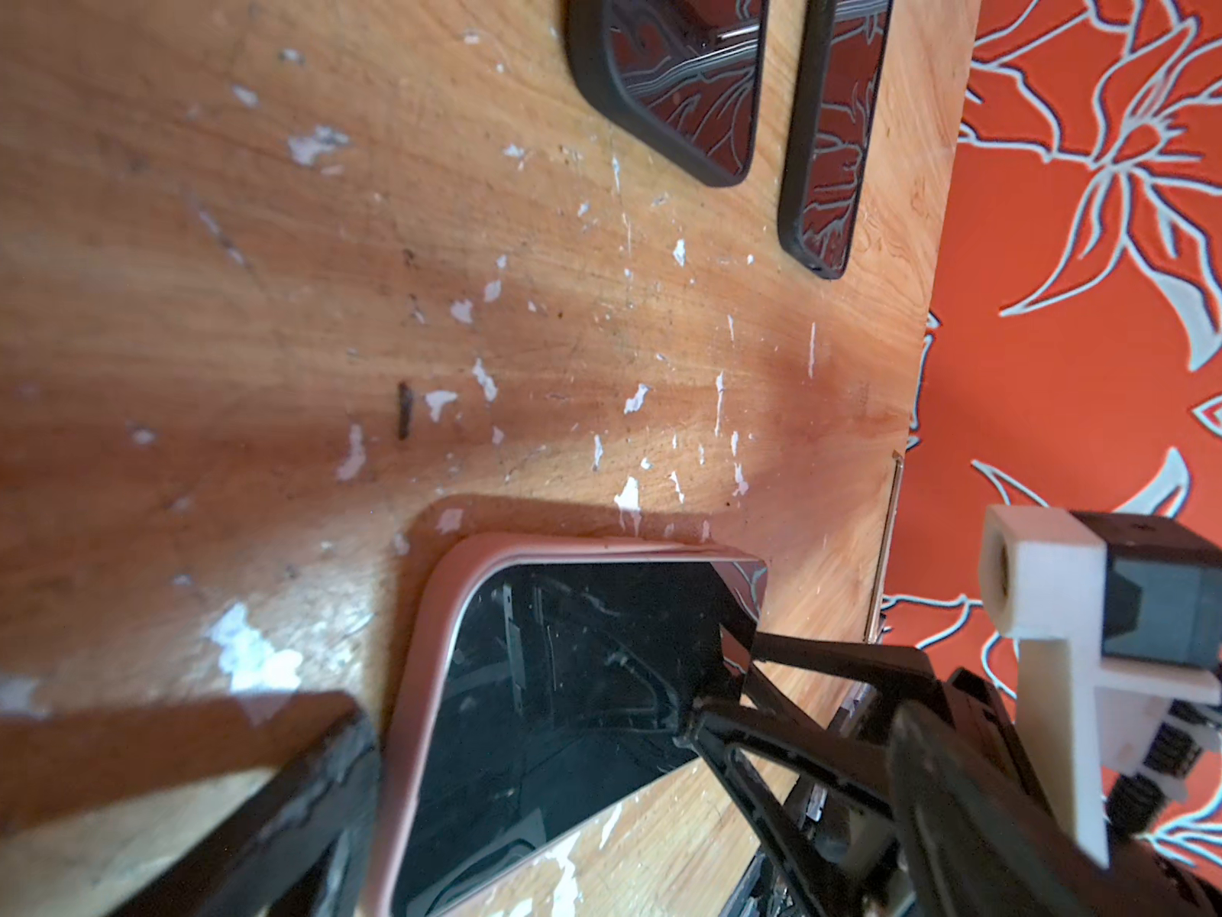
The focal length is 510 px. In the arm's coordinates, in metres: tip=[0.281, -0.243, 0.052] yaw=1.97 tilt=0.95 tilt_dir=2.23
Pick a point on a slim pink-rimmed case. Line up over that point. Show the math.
Slim pink-rimmed case: pixel (489, 552)
Spot straight below the gripper: (514, 673)
Offset right in the picture ≈ -0.002 m
Offset up in the picture ≈ 0.026 m
Picture right, in the arm's axes = (cos(yaw), sin(yaw)) = (cos(1.97), sin(1.97)) = (-0.389, 0.921)
Picture up, in the arm's axes = (-sin(yaw), cos(yaw)) = (-0.921, -0.389)
Move = offset right * picture right + offset up * picture up = -0.002 * (-0.389, 0.921) + 0.026 * (-0.921, -0.389) = (-0.023, -0.012) m
Goal = tip + move = (0.281, -0.243) + (-0.023, -0.012) = (0.258, -0.255) m
Length of the move = sqrt((-0.023)^2 + (-0.012)^2) = 0.026 m
Lined up to begin with (within 0.02 m)? 0.026 >= 0.02, so no
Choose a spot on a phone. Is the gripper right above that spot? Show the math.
Phone: pixel (576, 638)
Spot straight below the gripper: (514, 673)
Offset right in the picture ≈ 0.018 m
Offset up in the picture ≈ -0.001 m
Picture right, in the arm's axes = (cos(yaw), sin(yaw)) = (cos(1.97), sin(1.97)) = (-0.389, 0.921)
Picture up, in the arm's axes = (-sin(yaw), cos(yaw)) = (-0.921, -0.389)
Move = offset right * picture right + offset up * picture up = 0.018 * (-0.389, 0.921) + (-0.001) * (-0.921, -0.389) = (-0.006, 0.017) m
Goal = tip + move = (0.281, -0.243) + (-0.006, 0.017) = (0.275, -0.226) m
Length of the move = sqrt((-0.006)^2 + 0.017^2) = 0.018 m
Lined up (within 0.02 m)? 0.018 < 0.02, so yes
